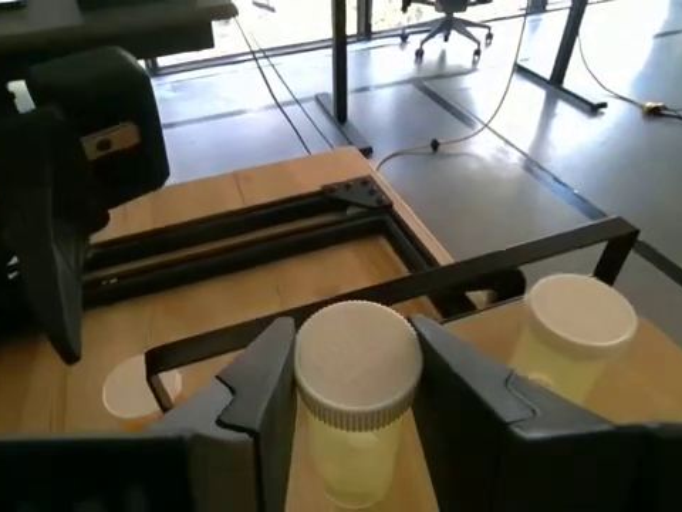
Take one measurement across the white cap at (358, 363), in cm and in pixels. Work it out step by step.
Real size ≈ 2.6 cm
Endpoints: (358, 302), (358, 430)
Size in the image = 430 - 302 = 128 px
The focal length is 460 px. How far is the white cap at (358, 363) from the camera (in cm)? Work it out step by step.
Distance from the camera = focal length × real size / size in the image = 460 × 2.6 / 128 = 9.3 cm
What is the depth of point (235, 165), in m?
2.334
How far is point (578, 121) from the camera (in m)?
2.521
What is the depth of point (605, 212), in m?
1.915
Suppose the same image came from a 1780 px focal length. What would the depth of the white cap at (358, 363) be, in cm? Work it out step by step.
Distance from the camera = focal length × real size / size in the image = 1780 × 2.6 / 128 = 36.2 cm
